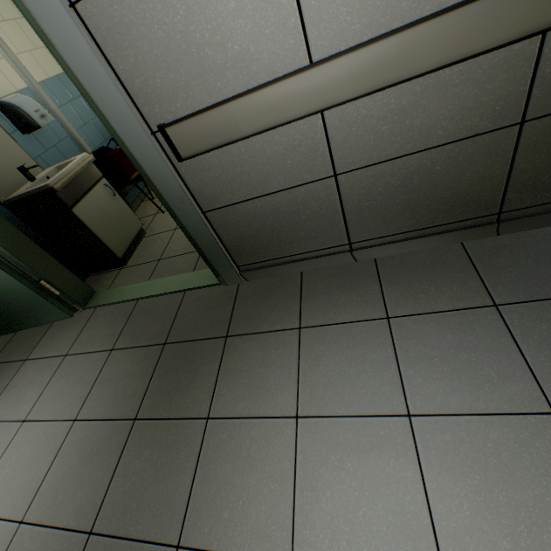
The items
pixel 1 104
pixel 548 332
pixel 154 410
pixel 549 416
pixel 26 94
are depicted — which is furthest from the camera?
pixel 26 94

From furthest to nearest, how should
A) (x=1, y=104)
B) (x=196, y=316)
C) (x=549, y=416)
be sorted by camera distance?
(x=1, y=104)
(x=196, y=316)
(x=549, y=416)

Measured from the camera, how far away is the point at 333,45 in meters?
1.09

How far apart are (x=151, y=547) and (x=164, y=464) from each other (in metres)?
0.31

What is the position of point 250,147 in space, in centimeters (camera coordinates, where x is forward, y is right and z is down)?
(141, -13, -65)

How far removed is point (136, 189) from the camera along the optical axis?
13.4 feet

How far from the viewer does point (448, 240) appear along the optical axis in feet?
5.57

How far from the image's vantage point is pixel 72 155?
10.6 feet

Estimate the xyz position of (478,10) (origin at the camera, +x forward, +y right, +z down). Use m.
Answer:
(0.96, 0.69, -0.90)

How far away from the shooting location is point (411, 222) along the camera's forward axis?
64.9 inches

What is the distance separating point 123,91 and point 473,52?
1.44 m

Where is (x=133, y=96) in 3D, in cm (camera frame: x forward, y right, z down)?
(129, -65, -82)

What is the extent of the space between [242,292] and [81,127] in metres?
3.14

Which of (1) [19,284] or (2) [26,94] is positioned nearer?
(1) [19,284]

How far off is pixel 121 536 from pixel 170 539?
0.87 ft

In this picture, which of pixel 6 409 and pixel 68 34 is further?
pixel 6 409

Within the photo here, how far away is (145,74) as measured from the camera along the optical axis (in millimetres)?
1220

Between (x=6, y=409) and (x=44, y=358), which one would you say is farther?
(x=44, y=358)

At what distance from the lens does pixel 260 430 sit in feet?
4.48

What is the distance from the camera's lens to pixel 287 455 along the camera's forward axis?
1.25 m

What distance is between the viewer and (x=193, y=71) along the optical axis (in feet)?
3.92

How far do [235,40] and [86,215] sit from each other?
223 cm

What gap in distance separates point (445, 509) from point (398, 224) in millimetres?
1326
